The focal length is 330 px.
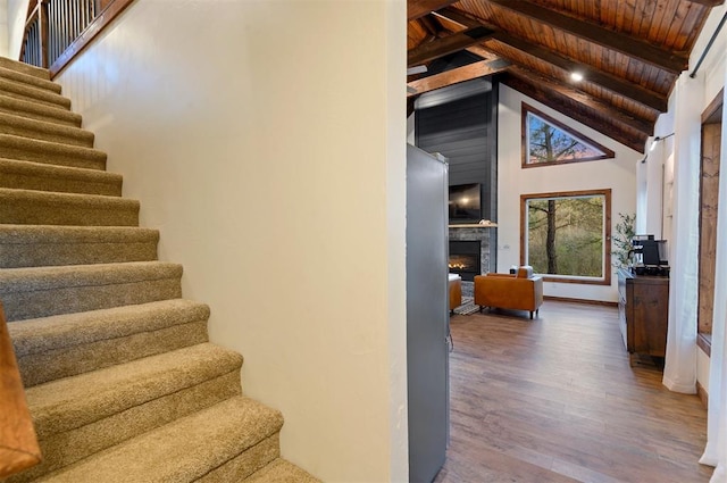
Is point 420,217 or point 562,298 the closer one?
point 420,217

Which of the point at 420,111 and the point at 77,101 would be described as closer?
the point at 77,101

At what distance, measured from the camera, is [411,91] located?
7363 millimetres

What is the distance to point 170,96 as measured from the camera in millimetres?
2041

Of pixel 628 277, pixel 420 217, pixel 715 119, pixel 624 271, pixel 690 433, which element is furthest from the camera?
pixel 624 271

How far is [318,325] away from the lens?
1314 mm

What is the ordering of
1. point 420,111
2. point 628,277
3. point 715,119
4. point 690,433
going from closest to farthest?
point 690,433
point 715,119
point 628,277
point 420,111

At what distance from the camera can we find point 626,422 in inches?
92.3

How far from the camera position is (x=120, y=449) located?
1.21 meters

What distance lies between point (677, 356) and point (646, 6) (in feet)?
9.95

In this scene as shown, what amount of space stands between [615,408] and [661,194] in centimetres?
358

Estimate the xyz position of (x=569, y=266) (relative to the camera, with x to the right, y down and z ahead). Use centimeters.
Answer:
(434, 53, 695)

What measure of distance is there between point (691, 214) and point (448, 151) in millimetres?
5901

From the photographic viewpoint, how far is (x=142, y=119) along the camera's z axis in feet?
7.55

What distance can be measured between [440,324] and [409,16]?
3.90 meters

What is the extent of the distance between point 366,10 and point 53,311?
1881 mm

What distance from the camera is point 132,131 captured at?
239 cm

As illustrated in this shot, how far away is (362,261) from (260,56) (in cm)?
106

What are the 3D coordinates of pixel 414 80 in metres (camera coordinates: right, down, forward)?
(1.15, -3.66, 7.50)

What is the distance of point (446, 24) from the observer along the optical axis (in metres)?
6.36

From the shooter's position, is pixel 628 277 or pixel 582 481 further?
pixel 628 277

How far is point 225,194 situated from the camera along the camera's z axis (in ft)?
5.44

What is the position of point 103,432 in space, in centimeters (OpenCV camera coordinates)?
(-95, 70, 121)
